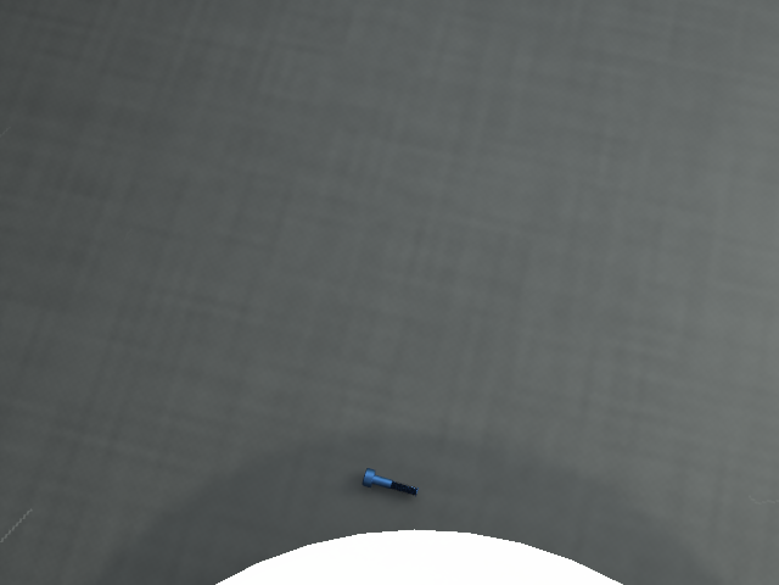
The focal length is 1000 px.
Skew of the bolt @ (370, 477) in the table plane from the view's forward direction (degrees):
71
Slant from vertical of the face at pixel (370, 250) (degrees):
90
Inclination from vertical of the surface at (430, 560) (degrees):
50
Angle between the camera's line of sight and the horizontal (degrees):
70
